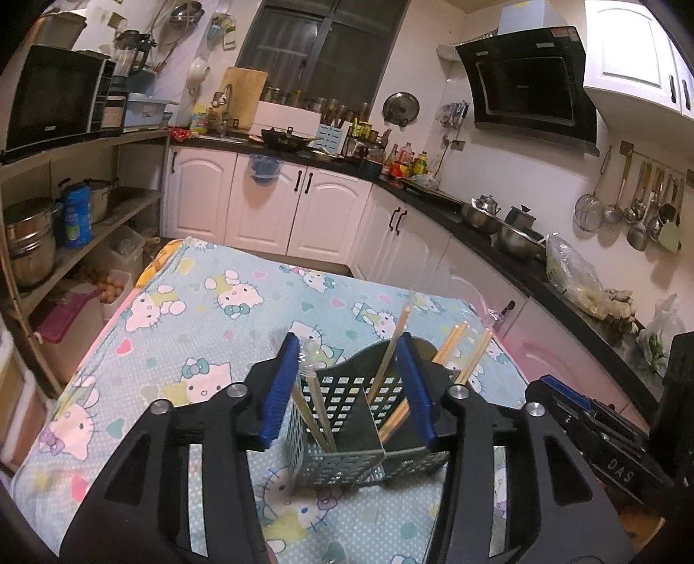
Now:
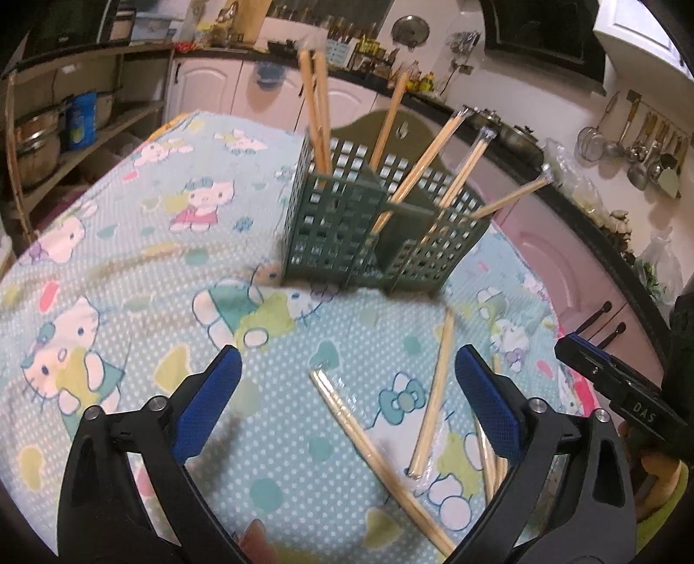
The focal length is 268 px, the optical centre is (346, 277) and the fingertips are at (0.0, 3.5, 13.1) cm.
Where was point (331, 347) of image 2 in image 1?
[338, 547]
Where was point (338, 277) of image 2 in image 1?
[341, 484]
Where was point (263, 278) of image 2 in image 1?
[273, 491]
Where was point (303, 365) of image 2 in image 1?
[316, 561]
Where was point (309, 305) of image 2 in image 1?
[317, 516]
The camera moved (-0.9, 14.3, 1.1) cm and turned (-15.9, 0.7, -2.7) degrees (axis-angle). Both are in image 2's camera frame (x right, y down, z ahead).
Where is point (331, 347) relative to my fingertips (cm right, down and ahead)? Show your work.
Match in image 1: (338, 547)
Lens distortion: too large to triangulate
Depth by eye ≈ 20.1 cm
Right of the camera ≈ -1.2 cm
Down from the camera ≈ 5.4 cm
Offset = (right, down, depth) - fingertips = (-1.2, 5.4, 20.1) - (0.0, 3.5, 13.1) = (-1.2, 1.9, 7.0) cm
If I closed now, would that point be between the fingertips? no
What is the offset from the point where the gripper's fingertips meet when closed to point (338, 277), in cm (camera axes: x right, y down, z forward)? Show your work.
Match in image 1: (341, 484)
Lens distortion: too large to triangulate
Depth by eye ≈ 24.7 cm
Right of the camera = (x - centre x) * depth / focal length = (338 - 346) * 24.7 / 268 = -0.7 cm
Down from the camera = (y - centre y) * depth / focal length = (277 - 277) * 24.7 / 268 = 0.0 cm
Offset = (right, down, depth) - fingertips = (-0.7, 0.0, 24.7) - (0.0, 3.5, 13.1) = (-0.7, -3.5, 11.6) cm
If I closed now, would that point be between the fingertips? no
